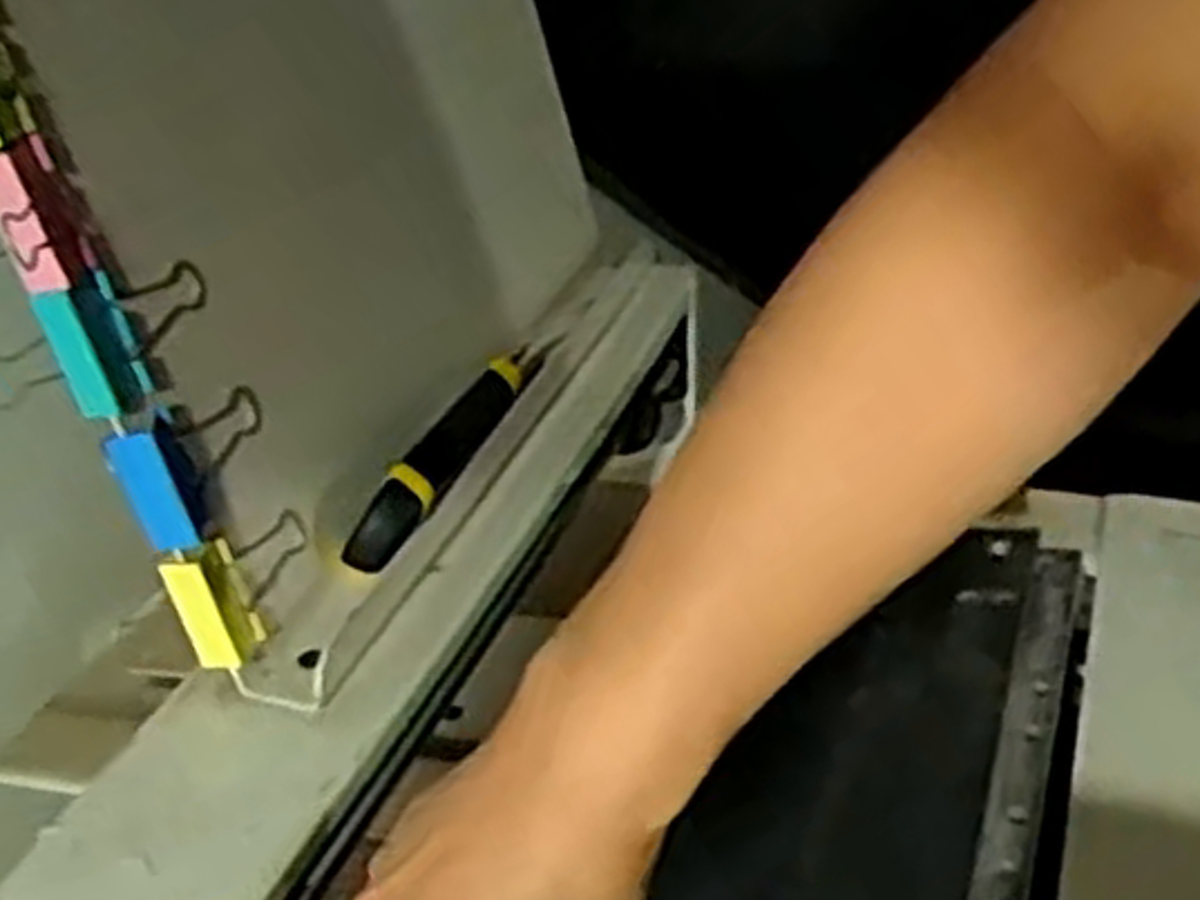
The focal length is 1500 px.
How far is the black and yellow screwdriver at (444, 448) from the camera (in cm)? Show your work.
Edge pixels: (525, 347), (353, 571)
Physical span across the view ≈ 11.3 cm
Span in pixels = √((525 - 353)² + (571 - 347)²) = 282 px
Depth = focal length · physical span / span in pixels = 1500 · 11.3 / 282 = 60.1 cm
